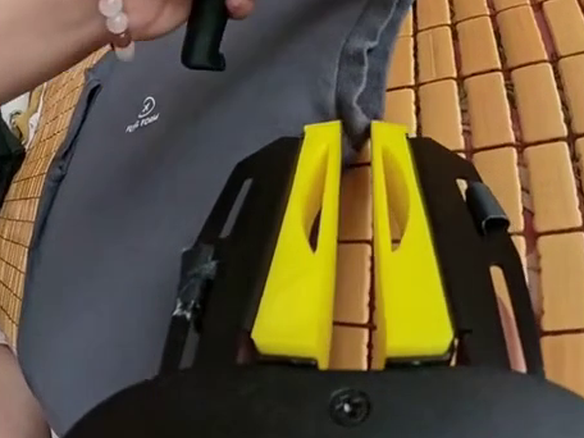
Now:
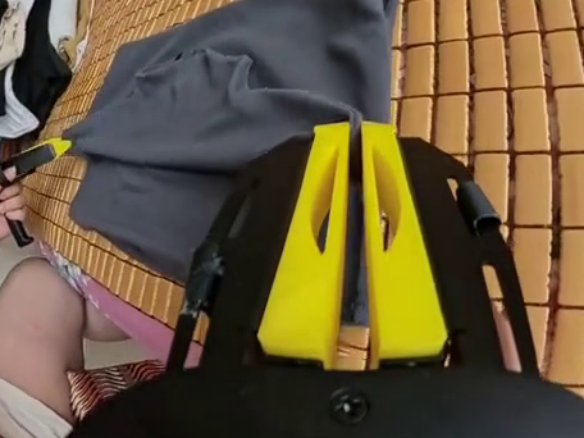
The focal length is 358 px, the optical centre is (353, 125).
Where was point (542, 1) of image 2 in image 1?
[518, 95]
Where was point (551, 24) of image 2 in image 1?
[532, 131]
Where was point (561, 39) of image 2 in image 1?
[547, 152]
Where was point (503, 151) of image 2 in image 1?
hidden
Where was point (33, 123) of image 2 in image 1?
out of view
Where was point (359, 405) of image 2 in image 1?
on the gripper
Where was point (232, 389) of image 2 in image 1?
on the gripper
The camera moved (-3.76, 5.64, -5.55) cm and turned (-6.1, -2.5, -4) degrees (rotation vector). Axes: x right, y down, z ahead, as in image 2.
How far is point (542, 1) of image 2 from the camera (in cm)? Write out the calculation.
In image 1: (518, 95)
Lens distortion: too large to triangulate
Depth by eye ~ 21.2 cm
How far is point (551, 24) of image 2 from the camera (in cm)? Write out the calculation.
In image 1: (532, 131)
Lens distortion: too large to triangulate
Depth by eye ~ 20.4 cm
